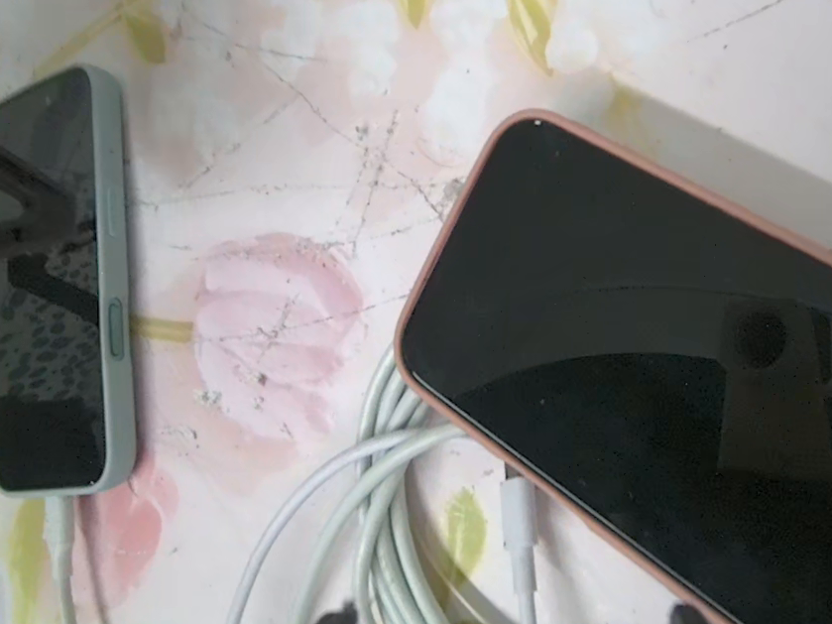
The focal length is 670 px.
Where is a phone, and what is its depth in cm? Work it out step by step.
Location: (63, 420)
Opposite edges: (48, 78), (66, 493)
Size in the image = √((66 - 48)² + (493 - 78)²) = 415 px
Real size ≈ 14.8 cm
Depth = focal length × real size / size in the image = 670 × 14.8 / 415 = 23.9 cm
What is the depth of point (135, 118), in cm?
25.7
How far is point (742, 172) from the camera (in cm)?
16.7
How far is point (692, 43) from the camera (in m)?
0.17
